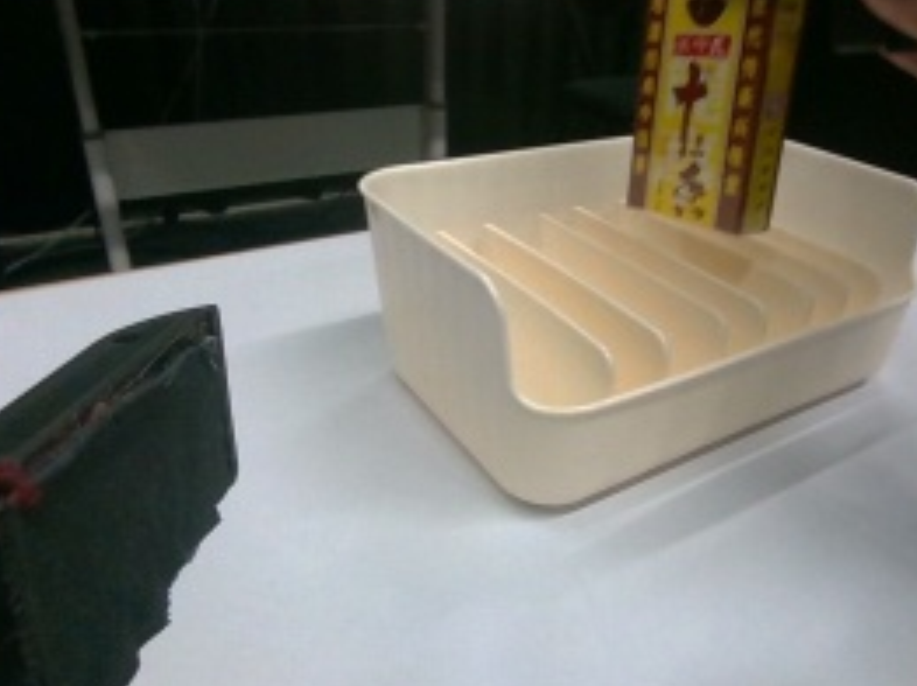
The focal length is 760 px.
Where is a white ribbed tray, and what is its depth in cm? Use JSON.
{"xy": [610, 334], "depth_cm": 28.4}
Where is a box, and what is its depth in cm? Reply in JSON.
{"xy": [726, 26], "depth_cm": 28.6}
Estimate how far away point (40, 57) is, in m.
1.68
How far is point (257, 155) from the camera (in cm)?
175.6
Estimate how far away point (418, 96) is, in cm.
223.9
